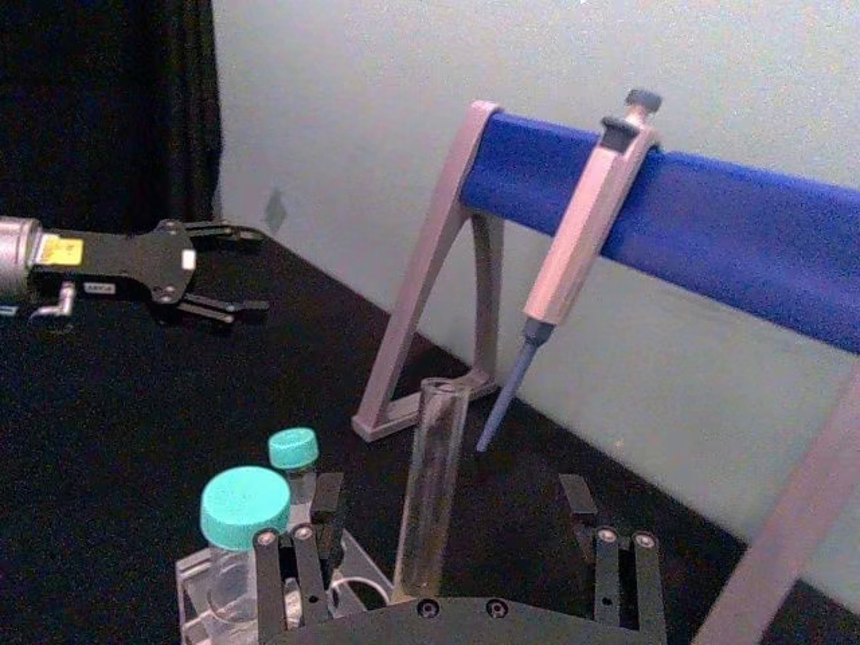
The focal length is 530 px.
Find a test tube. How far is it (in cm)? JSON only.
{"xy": [437, 442], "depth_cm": 18.8}
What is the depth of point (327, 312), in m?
0.651
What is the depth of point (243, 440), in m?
0.421
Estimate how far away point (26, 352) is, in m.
0.481
